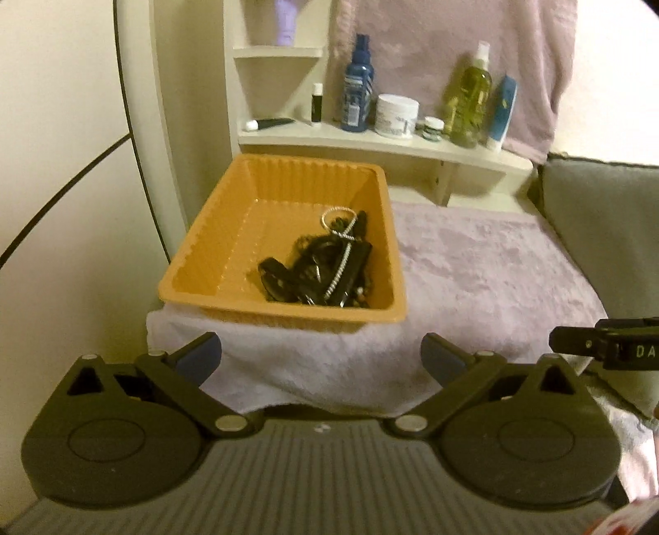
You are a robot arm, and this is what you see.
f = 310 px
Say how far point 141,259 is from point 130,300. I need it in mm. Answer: They're about 85 mm apart.
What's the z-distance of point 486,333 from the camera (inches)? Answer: Point 486,333 sits about 11.6 in away.
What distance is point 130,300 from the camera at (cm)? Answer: 49.6 cm or so.
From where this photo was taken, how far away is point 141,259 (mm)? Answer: Roughly 529 mm from the viewpoint.
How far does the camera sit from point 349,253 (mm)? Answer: Estimated at 306 mm.
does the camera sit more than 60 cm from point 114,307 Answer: No
